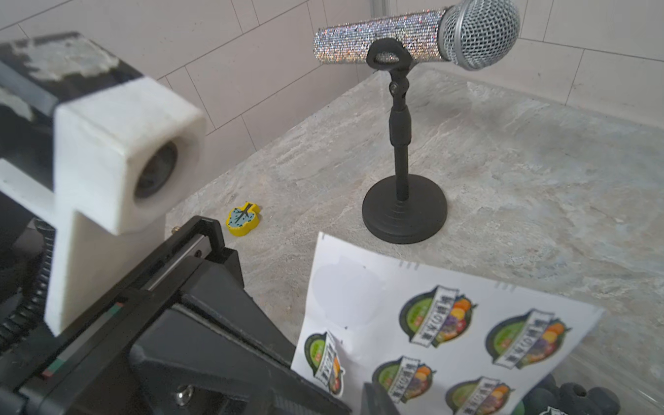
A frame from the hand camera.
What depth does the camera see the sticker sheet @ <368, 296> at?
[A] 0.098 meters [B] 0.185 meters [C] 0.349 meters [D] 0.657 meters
A
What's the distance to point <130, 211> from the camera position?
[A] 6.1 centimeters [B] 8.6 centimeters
B
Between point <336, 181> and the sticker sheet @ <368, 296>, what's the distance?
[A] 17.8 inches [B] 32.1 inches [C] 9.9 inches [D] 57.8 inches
A
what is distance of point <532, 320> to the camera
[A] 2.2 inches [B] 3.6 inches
B
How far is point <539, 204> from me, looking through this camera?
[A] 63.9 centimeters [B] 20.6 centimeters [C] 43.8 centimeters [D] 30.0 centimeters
C
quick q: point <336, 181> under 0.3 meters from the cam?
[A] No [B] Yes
A
